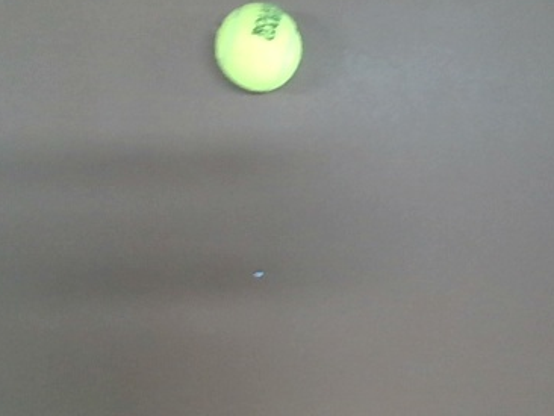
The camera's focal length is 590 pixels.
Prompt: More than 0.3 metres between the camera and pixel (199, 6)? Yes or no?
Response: Yes

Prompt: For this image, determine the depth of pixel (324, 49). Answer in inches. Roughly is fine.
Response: Approximately 20 inches

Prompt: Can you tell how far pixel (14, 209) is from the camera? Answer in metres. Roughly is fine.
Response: Approximately 0.54 metres

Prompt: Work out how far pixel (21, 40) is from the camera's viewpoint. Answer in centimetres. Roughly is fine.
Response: Approximately 52 centimetres

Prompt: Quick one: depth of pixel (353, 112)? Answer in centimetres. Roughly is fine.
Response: Approximately 52 centimetres

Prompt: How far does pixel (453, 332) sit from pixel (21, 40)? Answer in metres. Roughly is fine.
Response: Approximately 0.47 metres

